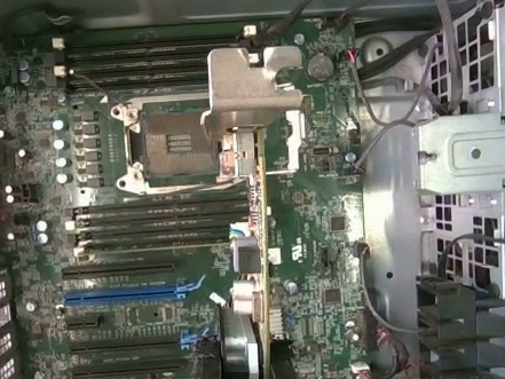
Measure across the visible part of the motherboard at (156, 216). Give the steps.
True span ≈ 28.3 cm
Endpoints: (5, 230), (361, 198)
Span in pixels = sqrt((361 - 5)^2 + (230 - 198)^2) = 357 px
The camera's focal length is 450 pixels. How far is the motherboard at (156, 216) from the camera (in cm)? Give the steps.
Distance = focal length * true span / span in pixels = 450 * 28.3 / 357 = 35.7 cm
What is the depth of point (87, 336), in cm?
36.3
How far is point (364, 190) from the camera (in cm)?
37.4
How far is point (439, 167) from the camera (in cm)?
28.1
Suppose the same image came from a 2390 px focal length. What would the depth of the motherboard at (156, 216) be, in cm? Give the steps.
Distance = focal length * true span / span in pixels = 2390 * 28.3 / 357 = 189.5 cm
